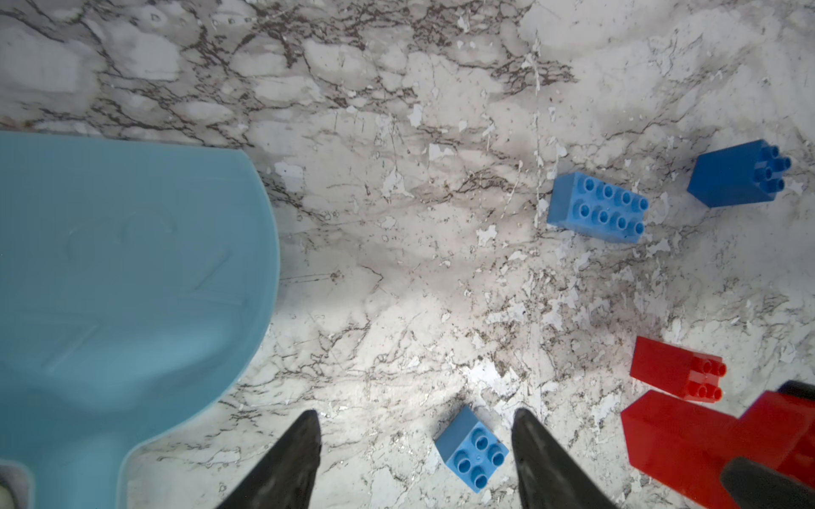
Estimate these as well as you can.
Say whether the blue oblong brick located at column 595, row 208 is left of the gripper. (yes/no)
no
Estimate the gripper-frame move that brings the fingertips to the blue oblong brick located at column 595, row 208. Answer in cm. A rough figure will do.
The hand-frame displacement from the fingertips to the blue oblong brick located at column 595, row 208 is 12 centimeters to the right, 3 centimeters up and 12 centimeters forward.
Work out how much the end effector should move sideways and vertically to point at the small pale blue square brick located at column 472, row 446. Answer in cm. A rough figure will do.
About 4 centimeters to the right and 9 centimeters down.
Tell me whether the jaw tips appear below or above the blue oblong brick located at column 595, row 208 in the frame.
In the frame, the jaw tips are below the blue oblong brick located at column 595, row 208.
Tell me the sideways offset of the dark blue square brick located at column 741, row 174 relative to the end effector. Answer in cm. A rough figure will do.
24 centimeters to the right.
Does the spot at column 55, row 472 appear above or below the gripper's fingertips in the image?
The spot at column 55, row 472 appears below the gripper's fingertips in the image.
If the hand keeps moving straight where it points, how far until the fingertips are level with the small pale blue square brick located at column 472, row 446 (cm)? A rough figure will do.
5 centimeters along the approach axis.
